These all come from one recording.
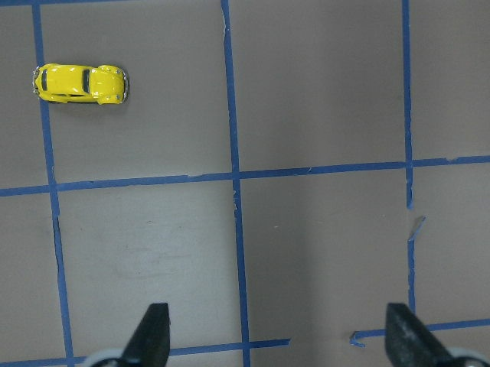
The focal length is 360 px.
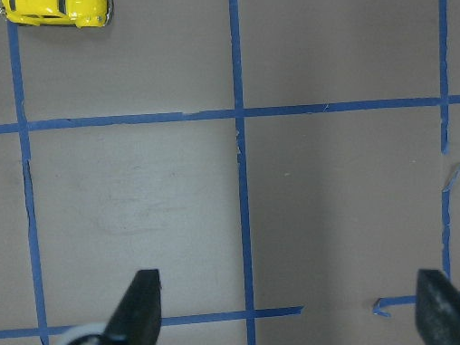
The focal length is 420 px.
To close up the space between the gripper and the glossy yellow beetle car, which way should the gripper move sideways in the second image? Left.
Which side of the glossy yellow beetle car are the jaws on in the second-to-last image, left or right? Right.
